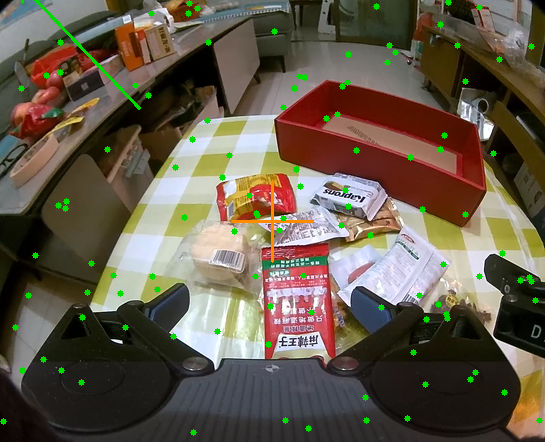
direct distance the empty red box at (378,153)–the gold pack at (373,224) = 83mm
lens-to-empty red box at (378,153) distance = 264mm
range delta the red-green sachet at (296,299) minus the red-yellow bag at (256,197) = -90mm
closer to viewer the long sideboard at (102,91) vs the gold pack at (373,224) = the gold pack
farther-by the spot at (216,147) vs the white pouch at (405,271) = 200mm
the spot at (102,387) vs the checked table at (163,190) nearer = the spot at (102,387)
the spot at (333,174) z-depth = 331mm
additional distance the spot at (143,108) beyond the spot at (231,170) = 175mm
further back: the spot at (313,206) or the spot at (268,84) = the spot at (268,84)
